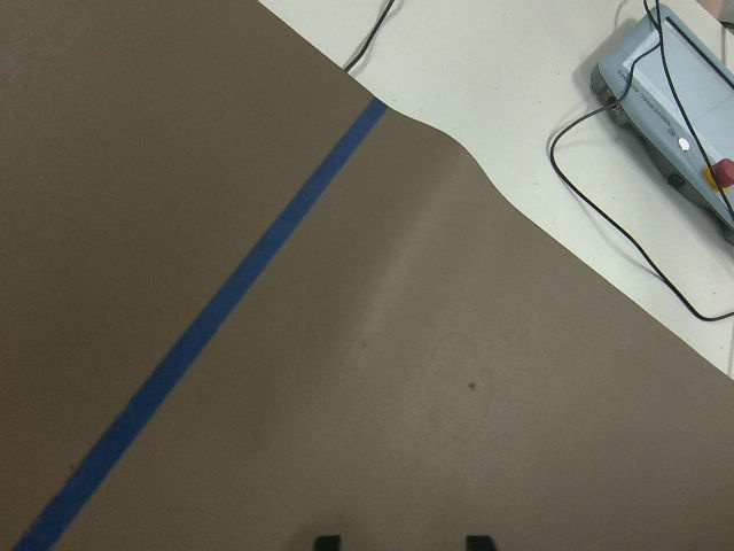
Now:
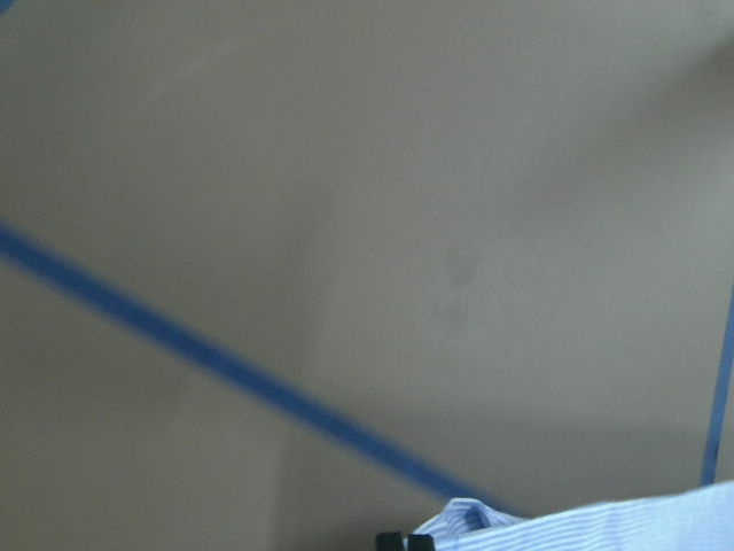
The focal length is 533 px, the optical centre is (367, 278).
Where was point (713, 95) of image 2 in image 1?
out of view
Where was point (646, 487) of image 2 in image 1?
out of view
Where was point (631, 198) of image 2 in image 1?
out of view
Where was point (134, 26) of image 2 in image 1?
out of view
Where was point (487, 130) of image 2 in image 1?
out of view
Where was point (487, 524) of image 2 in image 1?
out of view
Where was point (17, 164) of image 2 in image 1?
out of view
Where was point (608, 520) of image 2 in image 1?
out of view
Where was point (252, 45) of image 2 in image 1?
out of view
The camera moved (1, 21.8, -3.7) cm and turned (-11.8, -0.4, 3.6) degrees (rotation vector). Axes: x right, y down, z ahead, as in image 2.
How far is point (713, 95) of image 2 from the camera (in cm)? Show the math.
Same point in image 1: out of view, so can't triangulate
Depth ≈ 35.9 cm
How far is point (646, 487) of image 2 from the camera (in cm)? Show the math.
Same point in image 1: out of view, so can't triangulate
Depth ≈ 26.5 cm
